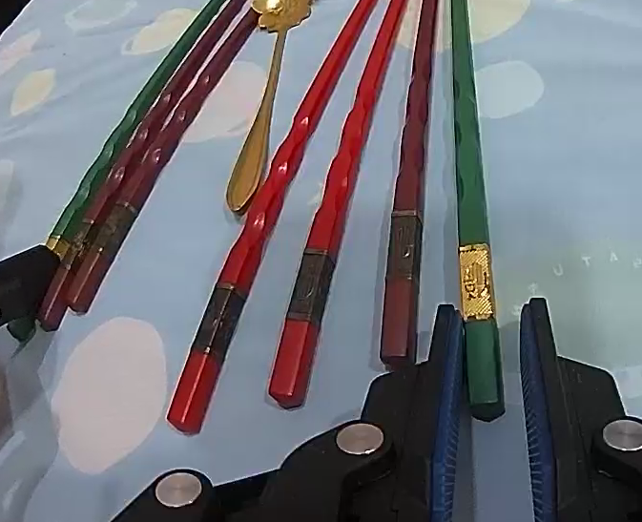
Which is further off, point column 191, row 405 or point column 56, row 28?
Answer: point column 56, row 28
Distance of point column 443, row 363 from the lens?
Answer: around 101 mm
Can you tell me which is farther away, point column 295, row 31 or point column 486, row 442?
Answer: point column 295, row 31
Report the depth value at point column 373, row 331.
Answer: around 139 mm
